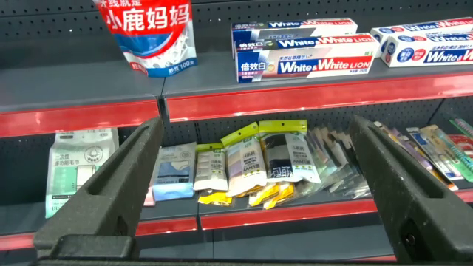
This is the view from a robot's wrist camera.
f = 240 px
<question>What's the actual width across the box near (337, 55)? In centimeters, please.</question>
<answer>6.0</answer>
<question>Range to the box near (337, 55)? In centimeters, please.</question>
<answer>38.2</answer>
